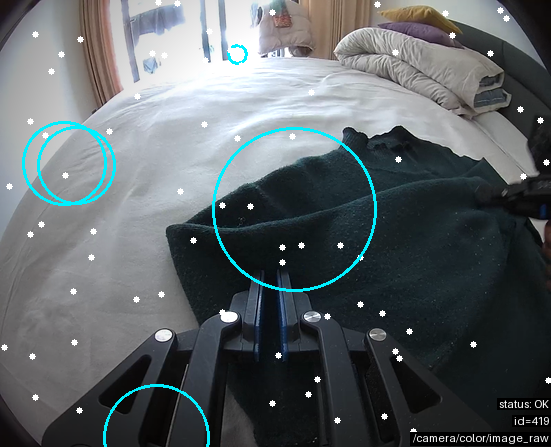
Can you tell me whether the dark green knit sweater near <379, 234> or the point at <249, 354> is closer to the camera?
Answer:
The point at <249, 354>.
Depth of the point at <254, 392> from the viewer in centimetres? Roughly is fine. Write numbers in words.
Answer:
Eight centimetres.
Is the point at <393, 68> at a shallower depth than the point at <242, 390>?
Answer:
No.
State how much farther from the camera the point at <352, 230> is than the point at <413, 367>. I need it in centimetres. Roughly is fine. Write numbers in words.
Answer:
Nine centimetres.
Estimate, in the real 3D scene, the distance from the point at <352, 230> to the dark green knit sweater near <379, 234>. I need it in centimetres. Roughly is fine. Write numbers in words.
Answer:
Two centimetres.
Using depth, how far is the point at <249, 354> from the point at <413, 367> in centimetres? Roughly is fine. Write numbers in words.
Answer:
Five centimetres.
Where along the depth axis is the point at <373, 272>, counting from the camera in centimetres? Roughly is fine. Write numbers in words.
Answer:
Twelve centimetres.
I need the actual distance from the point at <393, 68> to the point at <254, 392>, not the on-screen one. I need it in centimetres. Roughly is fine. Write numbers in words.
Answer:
One hundred twenty-one centimetres.
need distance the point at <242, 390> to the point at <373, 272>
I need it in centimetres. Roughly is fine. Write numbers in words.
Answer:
Ten centimetres.
